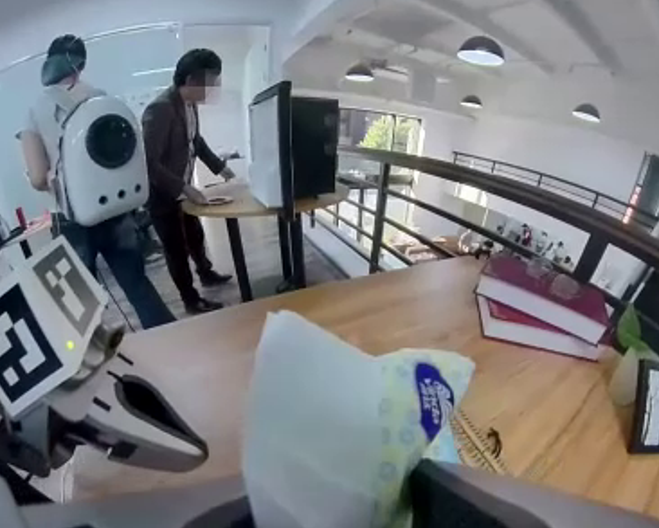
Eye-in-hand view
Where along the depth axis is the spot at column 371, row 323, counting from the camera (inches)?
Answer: Estimated at 19.8 inches.
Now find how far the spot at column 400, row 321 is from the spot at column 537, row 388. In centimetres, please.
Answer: About 28.0 centimetres.
